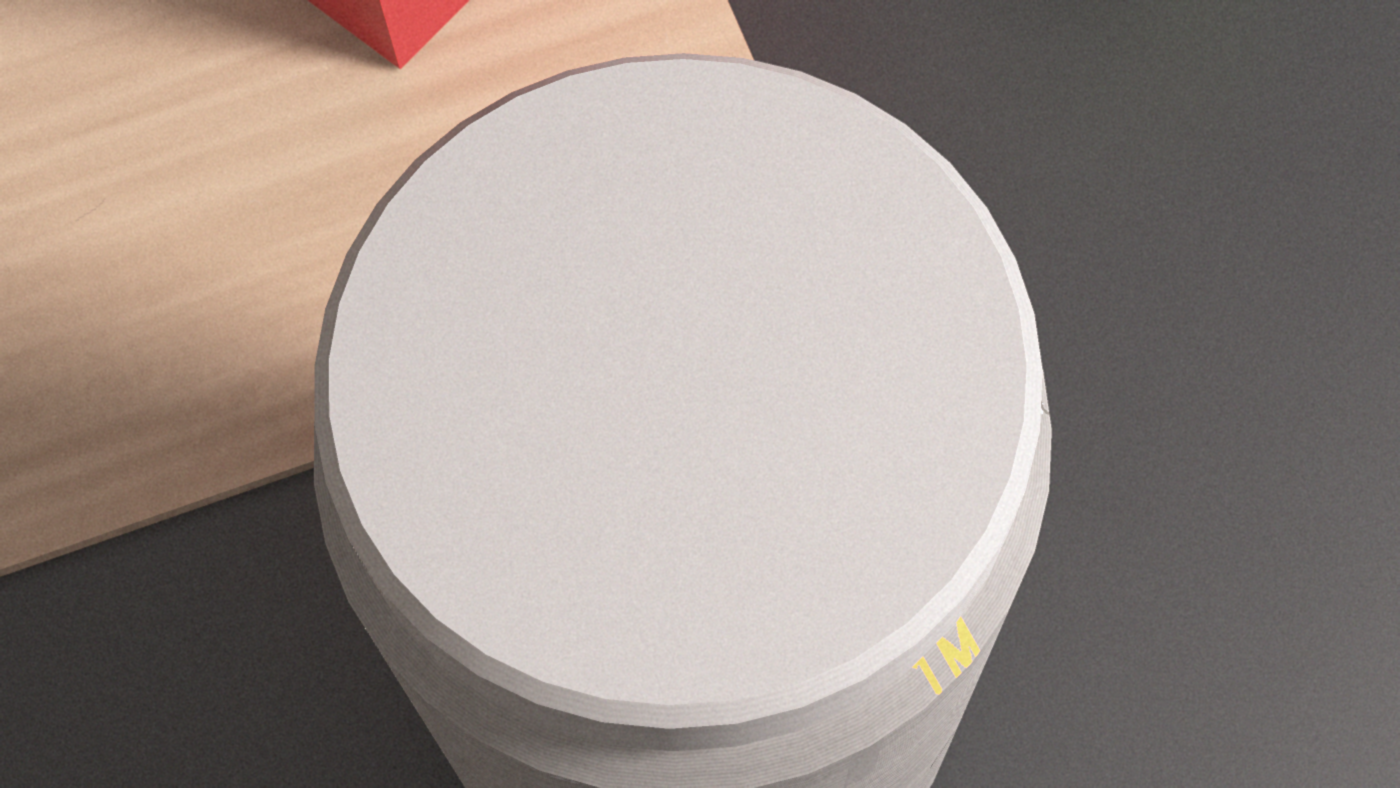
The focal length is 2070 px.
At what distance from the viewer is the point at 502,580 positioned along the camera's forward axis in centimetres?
21.8

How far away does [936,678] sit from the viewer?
0.23 m

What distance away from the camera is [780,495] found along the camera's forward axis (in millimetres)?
221

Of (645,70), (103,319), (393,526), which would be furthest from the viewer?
(103,319)

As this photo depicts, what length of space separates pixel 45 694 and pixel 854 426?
7.10 inches

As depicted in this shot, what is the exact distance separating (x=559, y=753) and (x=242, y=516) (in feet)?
0.47

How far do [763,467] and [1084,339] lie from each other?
156 millimetres

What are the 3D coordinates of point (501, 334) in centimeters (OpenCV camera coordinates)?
(-2.2, -0.7, 22.9)

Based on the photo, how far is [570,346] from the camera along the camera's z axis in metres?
0.23

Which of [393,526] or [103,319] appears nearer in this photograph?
[393,526]

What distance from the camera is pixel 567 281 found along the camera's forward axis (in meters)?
0.23

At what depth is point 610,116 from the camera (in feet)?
0.78

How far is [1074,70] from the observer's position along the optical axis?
38.6cm

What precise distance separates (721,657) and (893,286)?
0.05 metres

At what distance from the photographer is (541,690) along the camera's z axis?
0.21 metres

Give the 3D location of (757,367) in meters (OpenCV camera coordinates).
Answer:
(0.006, -0.003, 0.227)

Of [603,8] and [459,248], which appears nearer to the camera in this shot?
[459,248]

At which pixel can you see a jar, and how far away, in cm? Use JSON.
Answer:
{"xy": [682, 434], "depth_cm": 22.4}
